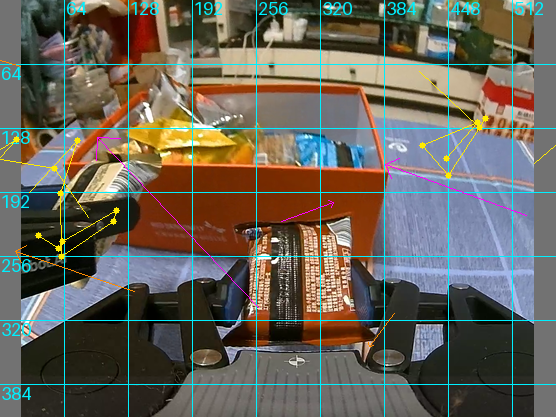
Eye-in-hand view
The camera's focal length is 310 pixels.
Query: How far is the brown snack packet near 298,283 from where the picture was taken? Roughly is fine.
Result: About 0.12 meters
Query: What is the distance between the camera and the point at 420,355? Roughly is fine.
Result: About 0.19 meters
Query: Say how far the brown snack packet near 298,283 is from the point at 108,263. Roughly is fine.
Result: About 0.25 meters
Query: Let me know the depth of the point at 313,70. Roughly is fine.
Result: About 1.41 meters
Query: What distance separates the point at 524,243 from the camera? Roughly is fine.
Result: About 0.27 meters
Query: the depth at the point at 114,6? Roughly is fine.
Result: About 1.22 meters
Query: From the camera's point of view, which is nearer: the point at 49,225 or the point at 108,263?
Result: The point at 49,225
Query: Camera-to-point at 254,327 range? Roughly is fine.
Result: About 0.11 meters
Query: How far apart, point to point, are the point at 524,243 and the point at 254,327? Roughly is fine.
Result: About 0.33 meters
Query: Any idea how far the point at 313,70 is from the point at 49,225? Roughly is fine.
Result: About 1.50 meters
